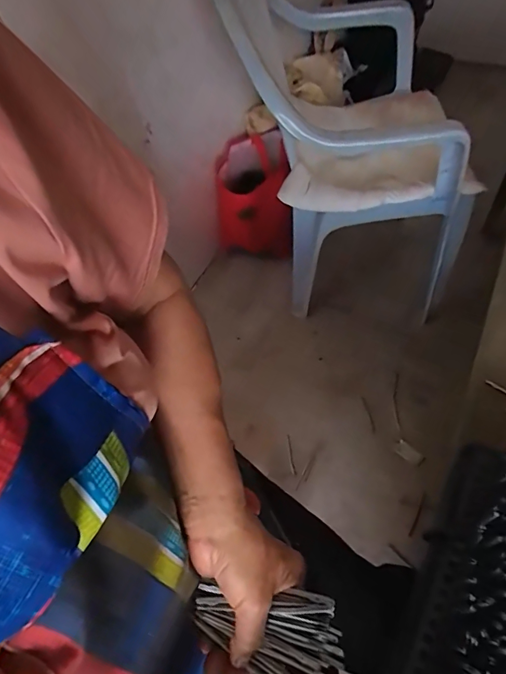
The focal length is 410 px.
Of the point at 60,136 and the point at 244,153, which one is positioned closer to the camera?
the point at 60,136

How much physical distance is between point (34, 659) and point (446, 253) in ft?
3.405

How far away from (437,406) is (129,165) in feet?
3.182

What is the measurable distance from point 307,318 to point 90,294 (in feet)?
3.325

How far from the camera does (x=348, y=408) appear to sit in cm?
105.5

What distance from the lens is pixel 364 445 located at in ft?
3.257

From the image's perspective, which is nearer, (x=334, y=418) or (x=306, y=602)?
(x=306, y=602)

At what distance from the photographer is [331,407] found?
1.068 m

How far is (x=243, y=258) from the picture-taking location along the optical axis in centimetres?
128.8

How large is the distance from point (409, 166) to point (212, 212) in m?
0.619

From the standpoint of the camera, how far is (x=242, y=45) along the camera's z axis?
668 mm

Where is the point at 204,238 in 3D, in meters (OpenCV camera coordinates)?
(-0.145, -0.305, 1.304)

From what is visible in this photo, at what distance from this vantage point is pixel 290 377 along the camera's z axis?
1.137m

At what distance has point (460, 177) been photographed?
772mm

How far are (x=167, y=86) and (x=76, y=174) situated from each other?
3.201 ft

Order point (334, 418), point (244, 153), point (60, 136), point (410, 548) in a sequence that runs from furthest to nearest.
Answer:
point (244, 153)
point (334, 418)
point (410, 548)
point (60, 136)

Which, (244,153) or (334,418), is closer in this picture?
(334,418)

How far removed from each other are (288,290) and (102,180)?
100.4 cm

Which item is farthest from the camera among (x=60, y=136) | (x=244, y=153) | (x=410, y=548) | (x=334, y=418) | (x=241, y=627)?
(x=244, y=153)

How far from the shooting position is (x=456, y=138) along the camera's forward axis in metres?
0.689

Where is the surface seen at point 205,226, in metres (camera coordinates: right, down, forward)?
(-0.142, -0.337, 1.291)

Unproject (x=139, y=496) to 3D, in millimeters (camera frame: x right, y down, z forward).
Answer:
(-77, 109, 283)

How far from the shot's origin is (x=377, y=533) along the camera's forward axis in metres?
0.885
